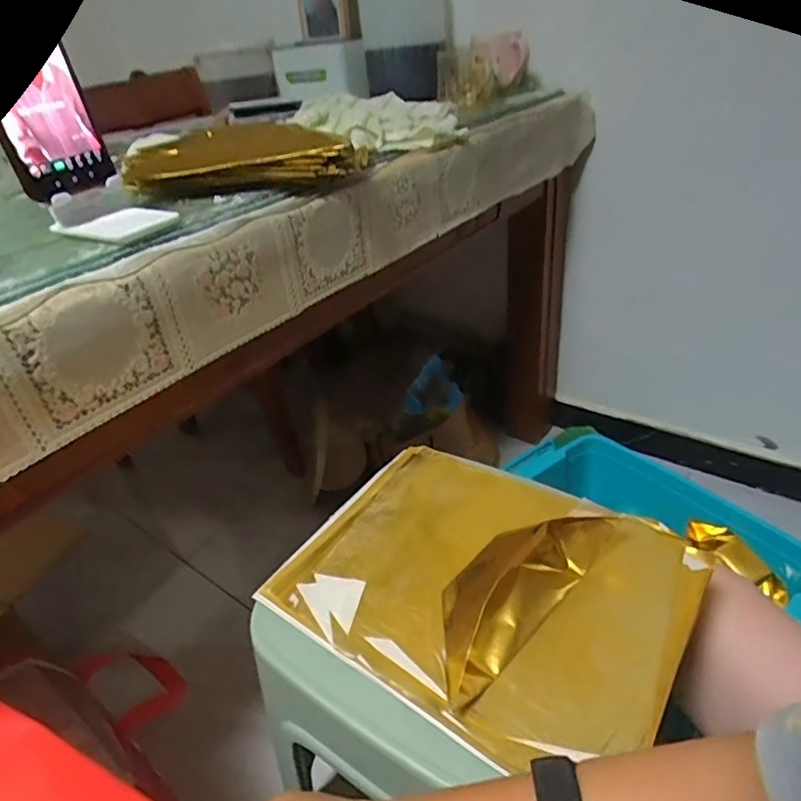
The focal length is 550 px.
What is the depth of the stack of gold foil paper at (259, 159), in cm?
57.1
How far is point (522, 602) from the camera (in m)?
0.41
